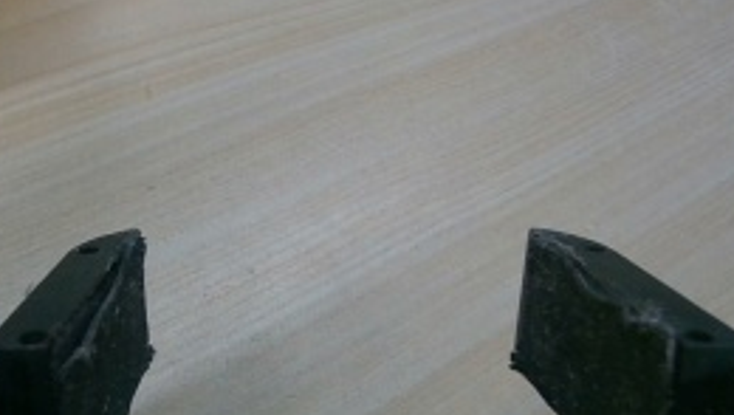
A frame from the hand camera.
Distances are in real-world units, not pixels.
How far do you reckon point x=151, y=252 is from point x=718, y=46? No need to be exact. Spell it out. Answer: Twenty-three centimetres.
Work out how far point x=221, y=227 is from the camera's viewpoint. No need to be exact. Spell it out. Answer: Fifteen centimetres.
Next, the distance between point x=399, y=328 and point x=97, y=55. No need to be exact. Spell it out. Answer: Eleven centimetres.
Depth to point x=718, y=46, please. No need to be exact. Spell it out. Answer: Twenty-six centimetres.
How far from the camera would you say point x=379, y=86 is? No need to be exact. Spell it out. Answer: Nineteen centimetres.
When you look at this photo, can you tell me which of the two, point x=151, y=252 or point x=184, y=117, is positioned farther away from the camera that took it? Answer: Point x=184, y=117.
